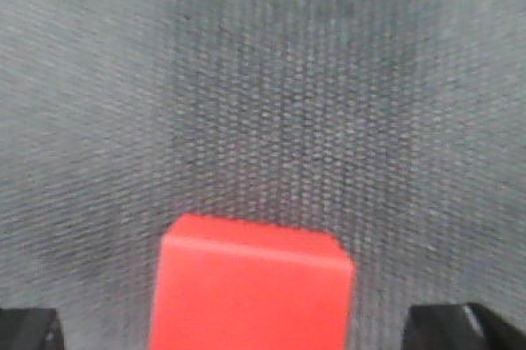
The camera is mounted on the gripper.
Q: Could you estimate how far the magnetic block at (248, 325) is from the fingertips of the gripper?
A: That's about 0.5 centimetres.
